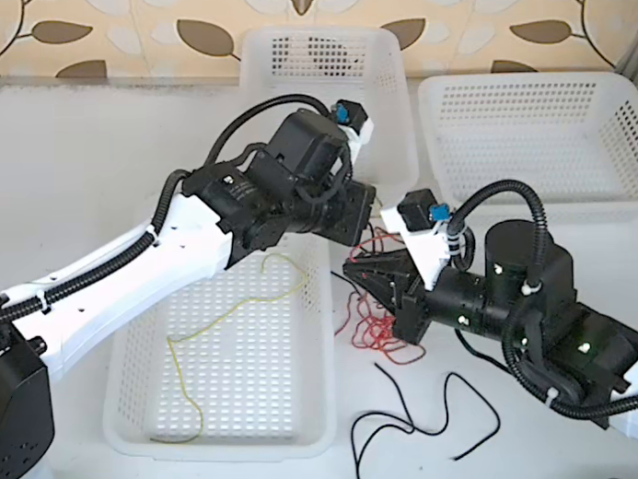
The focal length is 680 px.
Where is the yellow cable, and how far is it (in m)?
(288, 293), 0.949 m
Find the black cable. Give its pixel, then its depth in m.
(367, 423), 0.840 m
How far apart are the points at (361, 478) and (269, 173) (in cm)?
42.9
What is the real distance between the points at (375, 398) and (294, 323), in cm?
14.2
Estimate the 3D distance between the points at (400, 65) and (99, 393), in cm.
68.0
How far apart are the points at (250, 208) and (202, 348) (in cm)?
41.3
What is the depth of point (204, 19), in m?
1.15
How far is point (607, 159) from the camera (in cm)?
109.4
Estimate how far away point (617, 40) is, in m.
1.18
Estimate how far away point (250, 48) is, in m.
1.14
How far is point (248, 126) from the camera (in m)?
0.75
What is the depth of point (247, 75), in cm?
110.0
